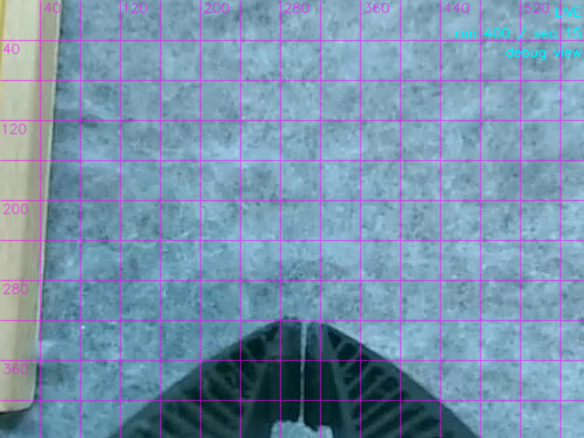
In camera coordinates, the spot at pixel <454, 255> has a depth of 5.4 in.
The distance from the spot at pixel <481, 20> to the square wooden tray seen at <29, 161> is 4.3 in.
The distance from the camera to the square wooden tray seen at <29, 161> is 5.8 in.
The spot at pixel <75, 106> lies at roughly 6.2 in from the camera.
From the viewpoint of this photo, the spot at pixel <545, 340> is 5.2 in away.
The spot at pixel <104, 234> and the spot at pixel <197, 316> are 1.2 in apart.
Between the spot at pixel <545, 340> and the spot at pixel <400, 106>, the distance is 2.4 in.
